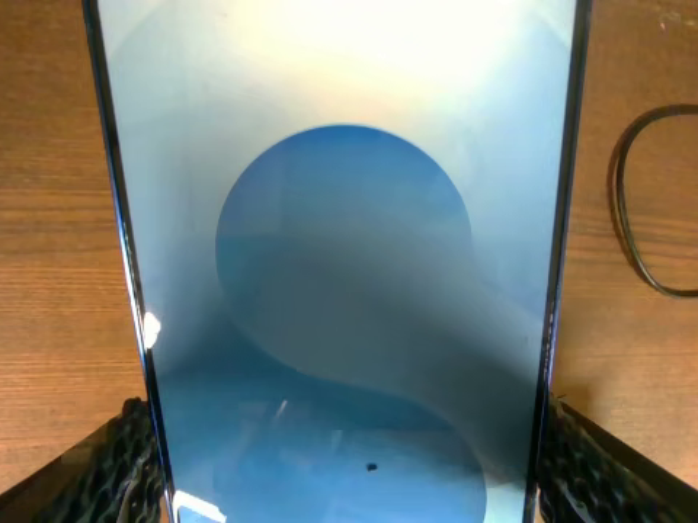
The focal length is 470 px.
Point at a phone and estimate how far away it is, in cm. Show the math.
Location: (341, 131)
Edges: (125, 261), (560, 261)
Size in pixels = 560 − 125 = 435 px
Real size ≈ 7.7 cm
Distance = focal length × real size ÷ size in pixels = 470 × 7.7 ÷ 435 = 8.3 cm
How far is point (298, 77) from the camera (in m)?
0.075
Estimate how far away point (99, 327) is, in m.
0.248
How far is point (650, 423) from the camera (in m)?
0.365
